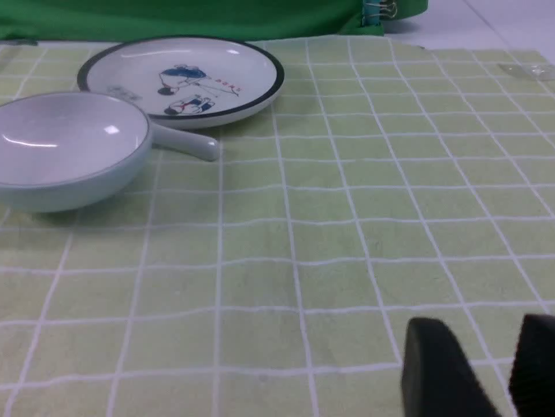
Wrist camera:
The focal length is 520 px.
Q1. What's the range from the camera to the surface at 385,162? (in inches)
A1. Around 17.0 inches

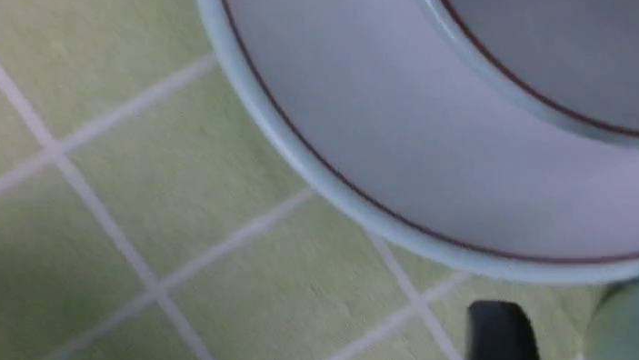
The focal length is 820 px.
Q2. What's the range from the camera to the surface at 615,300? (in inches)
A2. Around 7.7 inches

